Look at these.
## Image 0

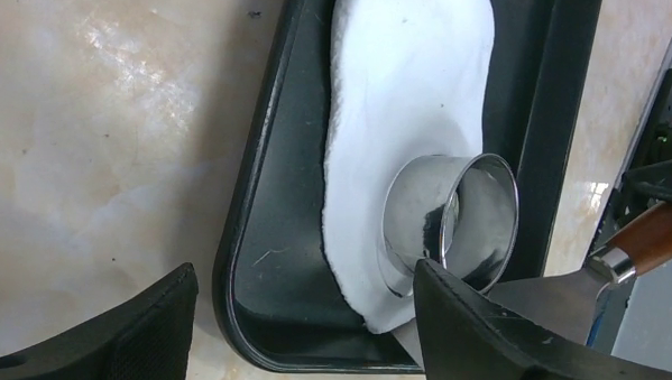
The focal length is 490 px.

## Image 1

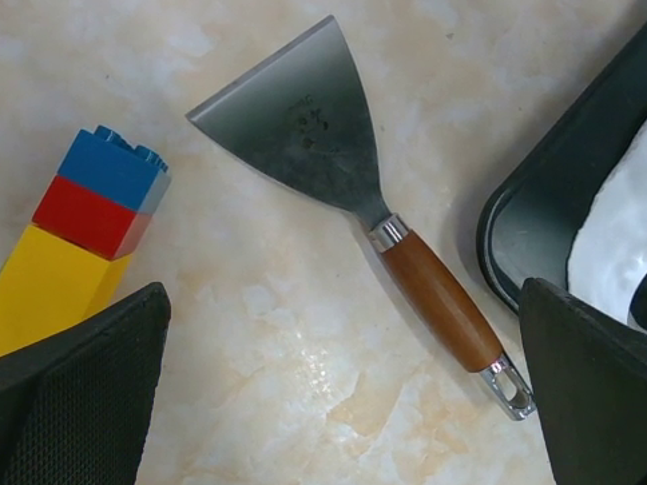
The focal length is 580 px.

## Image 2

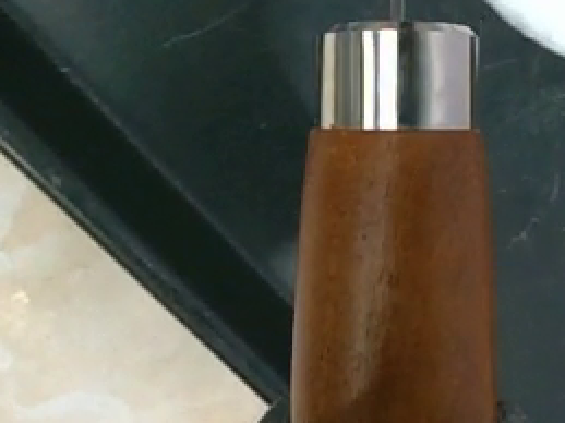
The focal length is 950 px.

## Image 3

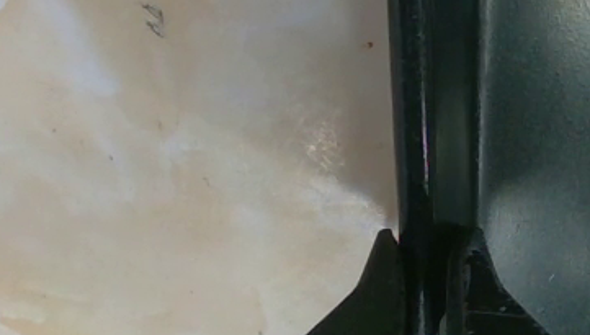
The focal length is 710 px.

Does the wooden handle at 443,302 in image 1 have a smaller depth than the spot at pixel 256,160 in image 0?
no
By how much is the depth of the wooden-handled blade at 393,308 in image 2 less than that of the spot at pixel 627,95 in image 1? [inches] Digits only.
8.5
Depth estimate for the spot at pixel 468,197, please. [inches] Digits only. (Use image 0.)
10.7
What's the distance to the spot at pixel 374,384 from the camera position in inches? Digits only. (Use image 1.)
11.9
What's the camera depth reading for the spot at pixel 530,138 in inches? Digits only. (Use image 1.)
12.4
